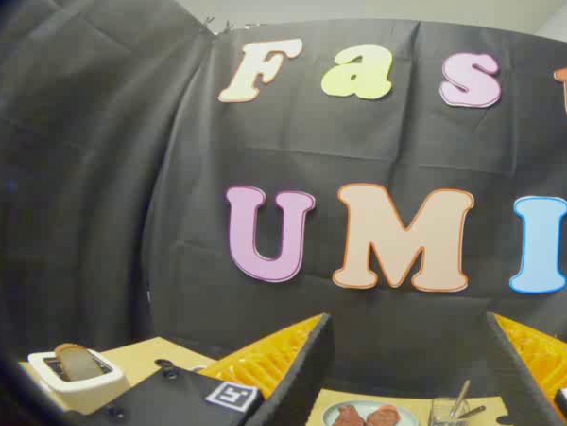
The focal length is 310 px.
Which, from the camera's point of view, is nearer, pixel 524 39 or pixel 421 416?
pixel 421 416

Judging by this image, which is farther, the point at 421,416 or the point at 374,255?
the point at 374,255

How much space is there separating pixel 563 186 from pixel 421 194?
0.434 metres

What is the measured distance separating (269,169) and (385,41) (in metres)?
0.645

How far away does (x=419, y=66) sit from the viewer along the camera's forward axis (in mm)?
826

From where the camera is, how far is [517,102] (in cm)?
67.6

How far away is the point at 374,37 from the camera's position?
91.3 cm

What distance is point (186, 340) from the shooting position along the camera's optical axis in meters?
0.979

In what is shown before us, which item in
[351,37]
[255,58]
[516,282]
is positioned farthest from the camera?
[255,58]

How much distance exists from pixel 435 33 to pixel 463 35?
104 millimetres

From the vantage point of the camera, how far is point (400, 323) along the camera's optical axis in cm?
76.1

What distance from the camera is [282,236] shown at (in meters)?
0.928

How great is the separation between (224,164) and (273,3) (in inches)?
71.25

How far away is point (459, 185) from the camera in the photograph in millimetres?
736

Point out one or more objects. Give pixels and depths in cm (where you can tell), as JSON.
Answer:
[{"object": "meat plate", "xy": [370, 422], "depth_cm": 52.4}, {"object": "toaster", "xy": [78, 378]}]

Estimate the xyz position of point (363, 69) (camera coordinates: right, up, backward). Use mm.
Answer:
(224, 542, -903)

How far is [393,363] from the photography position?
75.4cm

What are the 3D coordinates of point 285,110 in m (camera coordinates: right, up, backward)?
(-0.013, 0.380, -0.987)
